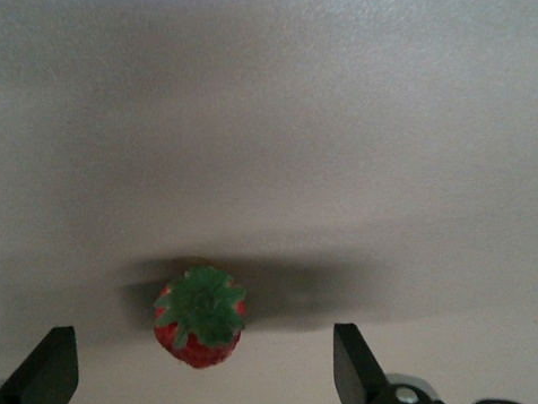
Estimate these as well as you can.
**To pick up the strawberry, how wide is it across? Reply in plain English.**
Around 2.9 cm across.

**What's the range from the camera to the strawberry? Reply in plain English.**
Maybe 14.2 cm.

